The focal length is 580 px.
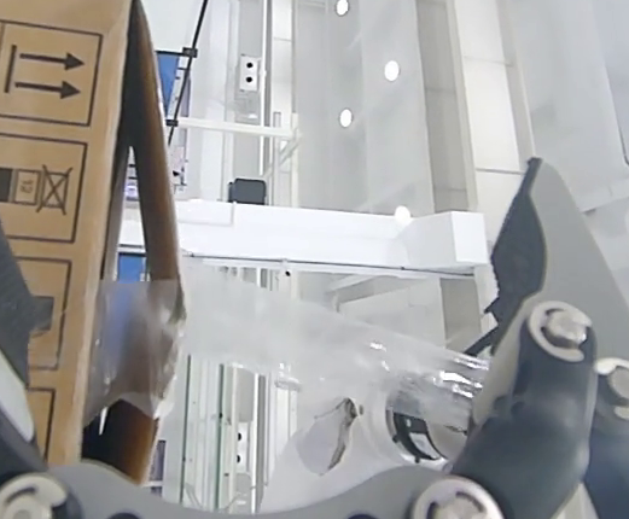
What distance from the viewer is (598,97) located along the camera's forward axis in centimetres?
468.1

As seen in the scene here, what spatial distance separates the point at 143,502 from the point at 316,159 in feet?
22.590

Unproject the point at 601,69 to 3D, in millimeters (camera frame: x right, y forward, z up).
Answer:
(2296, 4631, 1507)

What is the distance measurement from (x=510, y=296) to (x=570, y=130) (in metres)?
5.386

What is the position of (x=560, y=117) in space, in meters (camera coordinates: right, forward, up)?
(2.097, 5.012, 1.207)

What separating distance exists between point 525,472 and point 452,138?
5889 mm

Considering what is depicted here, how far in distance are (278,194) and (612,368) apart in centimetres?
682.4

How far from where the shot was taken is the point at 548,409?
81 millimetres

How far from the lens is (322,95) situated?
6798 mm

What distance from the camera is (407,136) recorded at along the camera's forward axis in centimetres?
595.0

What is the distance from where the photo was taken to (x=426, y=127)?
578.1 cm

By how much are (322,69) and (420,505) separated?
709.5cm

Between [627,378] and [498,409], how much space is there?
0.064 feet

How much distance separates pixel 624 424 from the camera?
0.284 ft

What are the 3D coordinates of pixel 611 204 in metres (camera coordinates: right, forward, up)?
(2.299, 4.734, 0.439)

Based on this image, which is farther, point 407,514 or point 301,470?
point 301,470

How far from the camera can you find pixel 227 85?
643.4 cm

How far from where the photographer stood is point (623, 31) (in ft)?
14.578

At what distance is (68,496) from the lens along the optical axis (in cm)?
6.5
